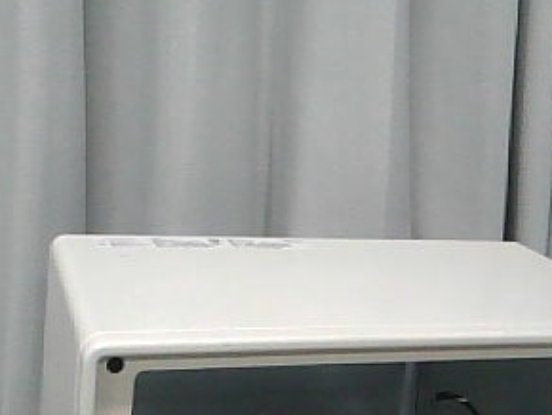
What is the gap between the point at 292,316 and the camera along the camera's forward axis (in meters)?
0.499

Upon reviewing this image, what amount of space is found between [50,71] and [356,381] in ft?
1.035

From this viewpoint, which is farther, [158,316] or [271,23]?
[271,23]

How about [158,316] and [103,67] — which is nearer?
[158,316]

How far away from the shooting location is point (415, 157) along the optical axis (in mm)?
810

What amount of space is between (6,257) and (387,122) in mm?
318

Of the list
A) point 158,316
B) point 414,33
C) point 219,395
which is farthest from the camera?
point 414,33

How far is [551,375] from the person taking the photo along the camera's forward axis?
579 millimetres

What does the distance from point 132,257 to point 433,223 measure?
333 mm

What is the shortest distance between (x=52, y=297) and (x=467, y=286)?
10.15 inches

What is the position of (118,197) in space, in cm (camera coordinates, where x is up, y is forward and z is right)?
(0.8, 75.4, -12.5)

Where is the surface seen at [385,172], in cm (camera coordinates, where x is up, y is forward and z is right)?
(3.0, 78.4, 9.2)

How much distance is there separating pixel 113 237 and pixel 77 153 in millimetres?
110

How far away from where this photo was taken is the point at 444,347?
19.49 inches

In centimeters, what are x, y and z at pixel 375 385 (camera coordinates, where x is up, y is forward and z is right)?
(-13.2, 69.0, 7.4)

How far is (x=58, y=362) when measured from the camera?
21.15 inches

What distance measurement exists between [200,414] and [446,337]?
0.774ft

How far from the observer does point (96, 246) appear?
60.3 centimetres

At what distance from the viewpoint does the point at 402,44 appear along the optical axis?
76.6 cm

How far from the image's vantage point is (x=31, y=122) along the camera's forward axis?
0.685 m

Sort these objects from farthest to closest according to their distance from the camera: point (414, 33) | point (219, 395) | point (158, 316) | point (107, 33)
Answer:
point (414, 33) → point (107, 33) → point (219, 395) → point (158, 316)

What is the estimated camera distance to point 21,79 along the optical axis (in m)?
0.680

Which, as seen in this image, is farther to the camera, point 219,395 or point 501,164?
point 501,164
